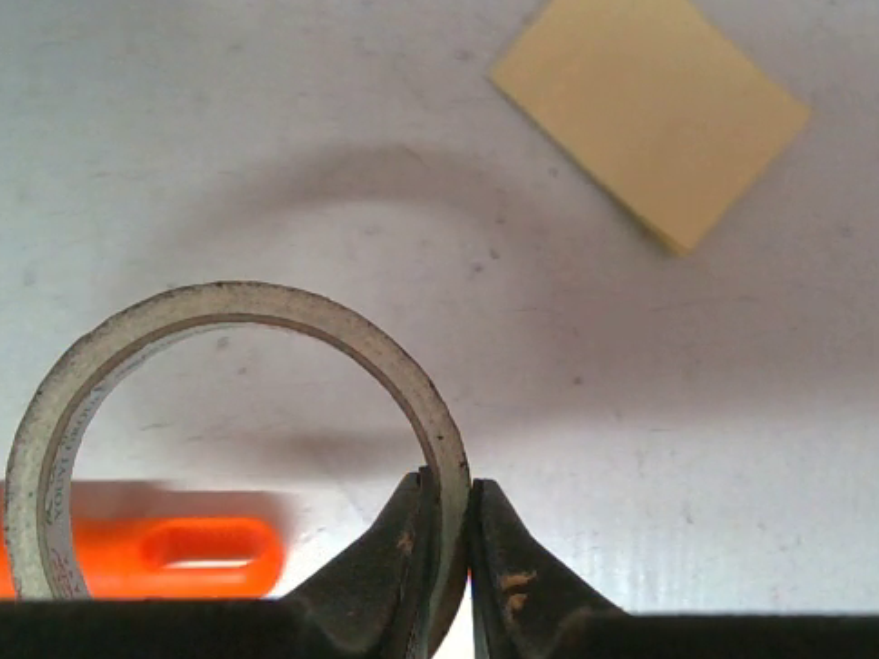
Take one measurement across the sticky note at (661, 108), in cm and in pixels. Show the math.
Real size ≈ 7.6 cm
Edges: (545, 3), (748, 187)
Apparent size = √((748 - 545)² + (187 - 3)²) = 274 px
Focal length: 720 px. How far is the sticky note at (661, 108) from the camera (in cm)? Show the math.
Depth = focal length · real size / apparent size = 720 · 7.6 / 274 = 20.0 cm
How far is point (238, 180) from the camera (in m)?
0.20
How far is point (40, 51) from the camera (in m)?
0.19
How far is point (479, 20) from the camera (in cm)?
19.7
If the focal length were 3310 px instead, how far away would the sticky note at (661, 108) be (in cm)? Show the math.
Depth = focal length · real size / apparent size = 3310 · 7.6 / 274 = 91.8 cm
